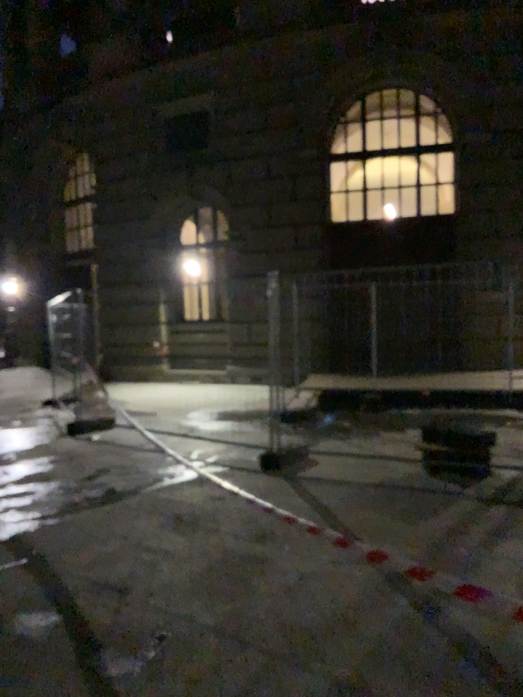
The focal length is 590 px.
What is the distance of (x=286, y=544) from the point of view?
3.78 meters

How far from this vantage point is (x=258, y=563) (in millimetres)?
3480

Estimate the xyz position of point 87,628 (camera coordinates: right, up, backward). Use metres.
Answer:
(-0.81, -1.35, -2.75)

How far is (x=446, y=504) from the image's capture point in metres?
4.52

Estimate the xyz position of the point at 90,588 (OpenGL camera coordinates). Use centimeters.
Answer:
(-92, -134, -318)

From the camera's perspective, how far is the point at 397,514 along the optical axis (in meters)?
4.34

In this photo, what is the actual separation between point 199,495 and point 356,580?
6.40ft

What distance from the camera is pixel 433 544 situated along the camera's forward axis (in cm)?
383

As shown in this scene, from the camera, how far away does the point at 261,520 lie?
4277mm

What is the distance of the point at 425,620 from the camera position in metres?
2.81

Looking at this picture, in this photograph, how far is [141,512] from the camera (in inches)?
175

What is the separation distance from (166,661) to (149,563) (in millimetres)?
1058

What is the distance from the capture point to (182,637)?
2674mm

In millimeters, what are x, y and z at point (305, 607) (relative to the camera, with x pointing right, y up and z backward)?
(224, -1335, -2939)
